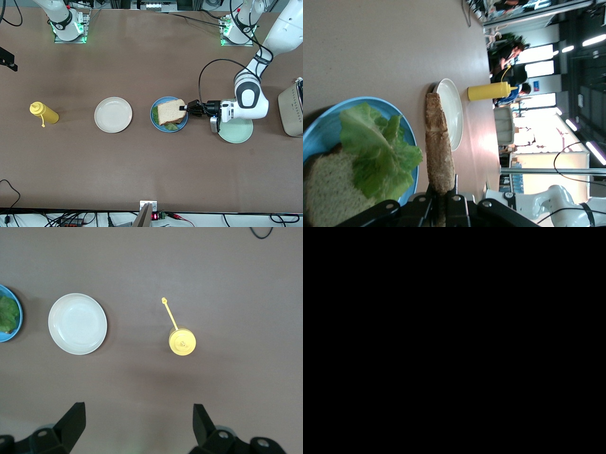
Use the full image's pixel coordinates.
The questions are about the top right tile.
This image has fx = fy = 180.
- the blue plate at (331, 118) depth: 19.9 centimetres
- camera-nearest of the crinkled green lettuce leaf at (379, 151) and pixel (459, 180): the crinkled green lettuce leaf at (379, 151)
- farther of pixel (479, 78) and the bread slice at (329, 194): pixel (479, 78)
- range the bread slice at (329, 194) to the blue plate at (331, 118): 7.9 centimetres
